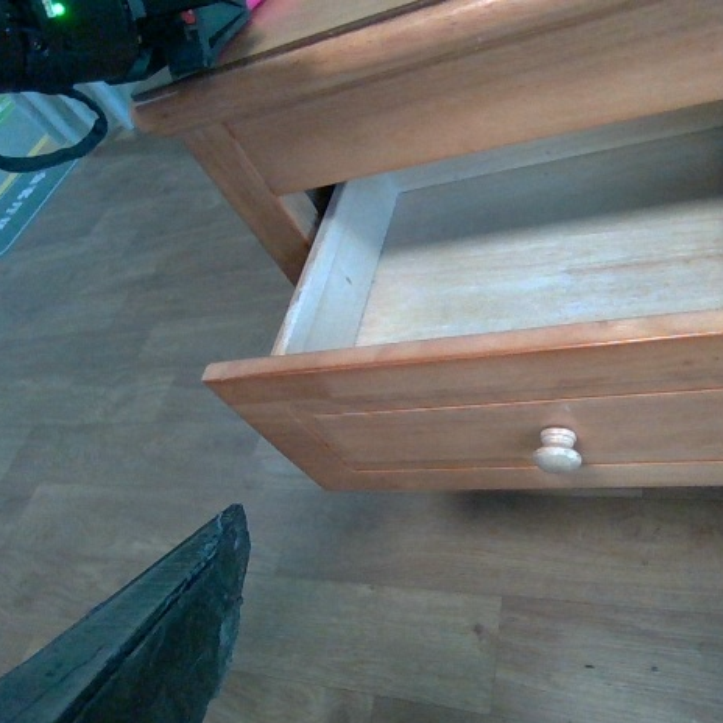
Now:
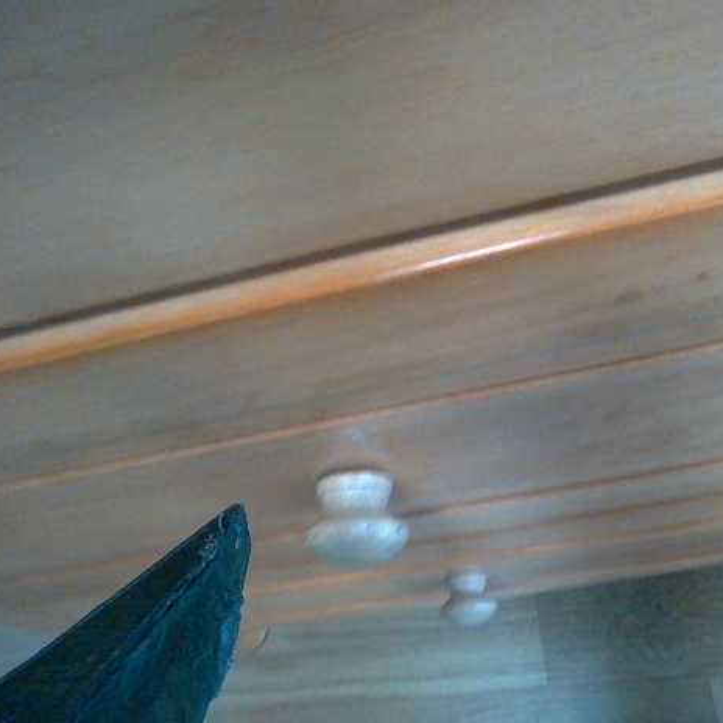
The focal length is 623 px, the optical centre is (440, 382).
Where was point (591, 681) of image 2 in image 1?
[671, 497]
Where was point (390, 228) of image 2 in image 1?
[603, 121]
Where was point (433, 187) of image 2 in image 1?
[615, 110]
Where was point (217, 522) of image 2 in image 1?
on the gripper
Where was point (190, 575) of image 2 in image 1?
on the gripper
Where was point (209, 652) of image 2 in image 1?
on the gripper
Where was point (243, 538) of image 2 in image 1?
on the gripper
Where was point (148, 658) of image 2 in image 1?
on the gripper
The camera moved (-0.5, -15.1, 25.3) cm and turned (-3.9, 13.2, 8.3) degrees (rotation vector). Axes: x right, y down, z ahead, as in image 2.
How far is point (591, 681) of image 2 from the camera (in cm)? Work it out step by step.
Same point in image 1: (671, 497)
Lens distortion: small
Without the rotation = (671, 497) rotated by (3.9, -13.2, -8.3) degrees = (527, 426)
Shift in y = 426 - 681 = -255 px
Pixels from centre = 426 - 382 = 44 px
Depth = (focal length · move down - pixels from centre · move ahead) / shift = (623 · (-15.1) - 44 · 25.3) / (-255) = (-9407.3 - 1113.2) / (-255) = -10520.5 / (-255) = 41.3 cm
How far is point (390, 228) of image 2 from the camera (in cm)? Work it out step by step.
Same point in image 1: (603, 121)
Lens distortion: small
Without the rotation = (603, 121) rotated by (3.9, -13.2, -8.3) degrees = (417, 66)
Shift in y = 66 - 228 = -162 px
Pixels from centre = 66 - 382 = -316 px
Depth = (focal length · move down - pixels from centre · move ahead) / shift = (623 · (-15.1) - (-316) · 25.3) / (-162) = (-9407.3 - (-7994.8)) / (-162) = -1412.5 / (-162) = 8.7 cm
